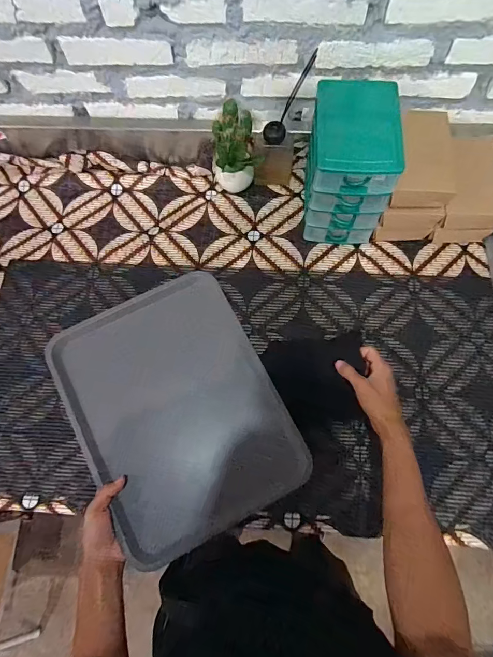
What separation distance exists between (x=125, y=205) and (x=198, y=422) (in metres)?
0.53

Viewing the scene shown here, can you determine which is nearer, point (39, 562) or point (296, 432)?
point (296, 432)

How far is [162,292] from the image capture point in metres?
0.60

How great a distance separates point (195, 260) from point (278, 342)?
0.801 feet

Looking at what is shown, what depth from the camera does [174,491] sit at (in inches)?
20.82

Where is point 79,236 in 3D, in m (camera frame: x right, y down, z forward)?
(-0.358, -0.197, 0.797)

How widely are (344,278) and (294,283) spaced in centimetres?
10.0

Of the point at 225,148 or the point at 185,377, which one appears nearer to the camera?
the point at 185,377

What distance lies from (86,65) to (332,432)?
794 mm

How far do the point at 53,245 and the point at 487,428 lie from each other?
2.964 ft

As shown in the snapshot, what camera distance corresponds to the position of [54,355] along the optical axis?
556 mm

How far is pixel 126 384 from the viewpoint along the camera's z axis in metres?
0.56

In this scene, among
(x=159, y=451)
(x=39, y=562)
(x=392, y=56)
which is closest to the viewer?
(x=159, y=451)

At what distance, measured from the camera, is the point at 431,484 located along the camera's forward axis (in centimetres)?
59.9

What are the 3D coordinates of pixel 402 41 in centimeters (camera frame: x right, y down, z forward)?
(25.5, -47.1, 60.8)

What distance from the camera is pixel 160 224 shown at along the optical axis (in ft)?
2.60

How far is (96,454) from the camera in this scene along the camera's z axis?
0.53 m

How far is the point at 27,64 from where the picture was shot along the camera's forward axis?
2.278 ft

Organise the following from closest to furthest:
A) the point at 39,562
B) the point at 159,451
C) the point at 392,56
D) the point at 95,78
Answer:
1. the point at 159,451
2. the point at 392,56
3. the point at 95,78
4. the point at 39,562

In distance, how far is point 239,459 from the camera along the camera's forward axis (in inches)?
21.51

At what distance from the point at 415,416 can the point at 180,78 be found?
0.75m

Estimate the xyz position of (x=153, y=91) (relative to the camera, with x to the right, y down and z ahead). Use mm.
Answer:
(-184, -469, 735)

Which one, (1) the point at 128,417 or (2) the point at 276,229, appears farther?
(2) the point at 276,229
